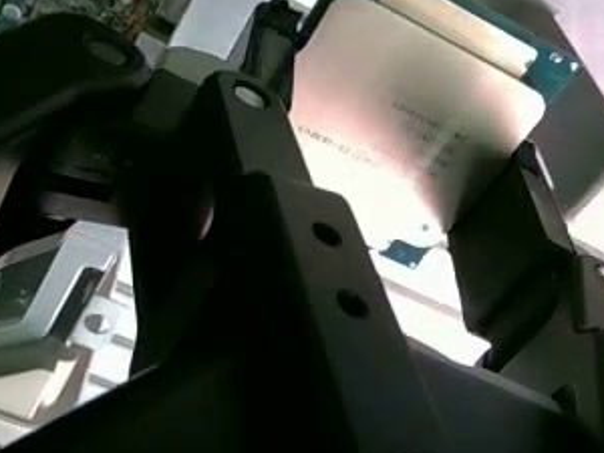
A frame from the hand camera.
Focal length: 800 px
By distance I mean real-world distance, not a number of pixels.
Please determine how far apart pixel <526, 158> and pixel <113, 214> are. Use a full sentence.
The estimated distance from pixel <113, 214> to pixel <526, 158> is 8.1 centimeters.
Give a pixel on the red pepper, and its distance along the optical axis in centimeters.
I can't find the red pepper in this picture.
